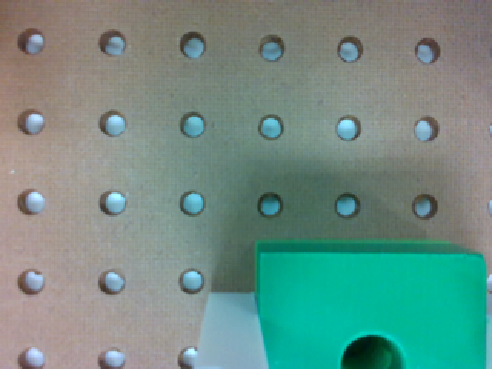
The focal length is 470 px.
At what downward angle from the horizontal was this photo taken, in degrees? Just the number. 88
